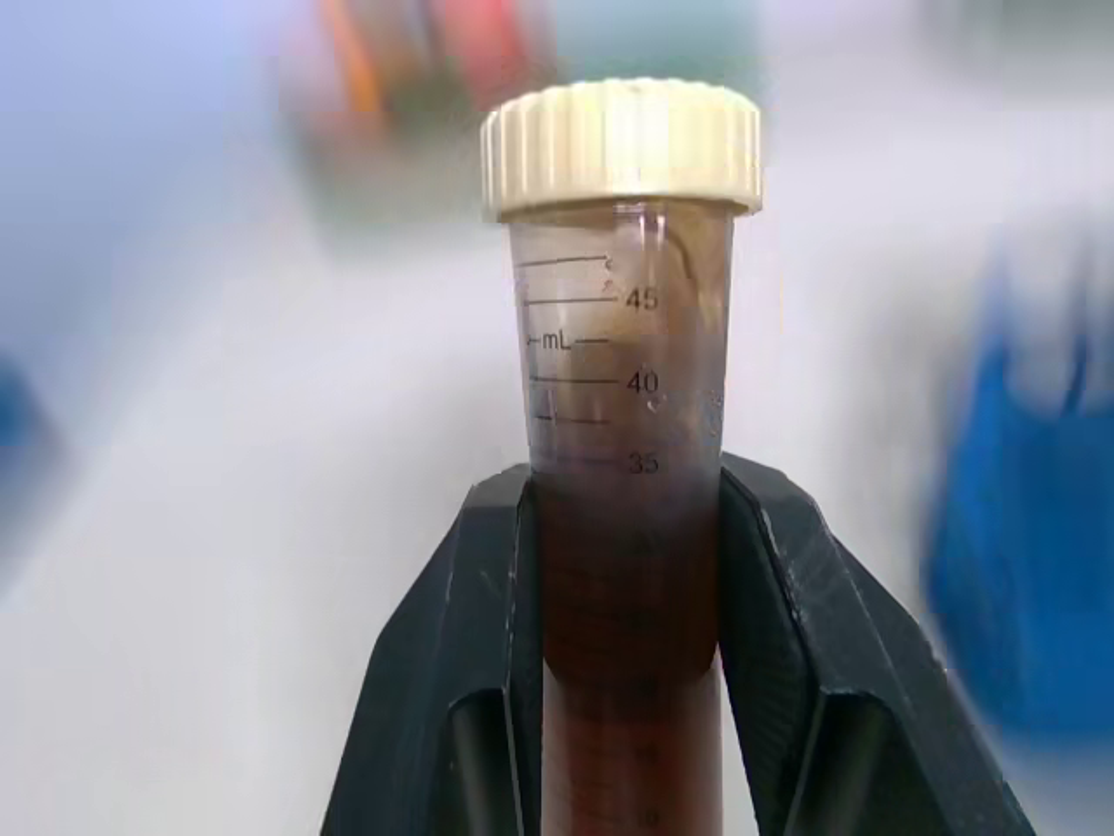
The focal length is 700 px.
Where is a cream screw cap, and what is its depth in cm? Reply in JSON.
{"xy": [644, 138], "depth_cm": 6.9}
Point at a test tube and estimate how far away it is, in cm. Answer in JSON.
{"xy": [620, 182], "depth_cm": 7.0}
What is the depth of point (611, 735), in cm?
8.6
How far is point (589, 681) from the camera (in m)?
0.085
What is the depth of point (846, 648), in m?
0.060
